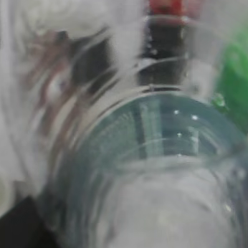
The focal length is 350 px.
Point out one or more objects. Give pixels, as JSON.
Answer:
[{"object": "cestbon", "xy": [150, 127]}]

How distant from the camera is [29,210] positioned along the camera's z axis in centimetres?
8.8

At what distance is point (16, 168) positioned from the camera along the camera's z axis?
0.33 m

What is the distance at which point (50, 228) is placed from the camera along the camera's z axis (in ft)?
0.27

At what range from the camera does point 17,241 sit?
7.5cm

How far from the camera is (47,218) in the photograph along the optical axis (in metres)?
0.08
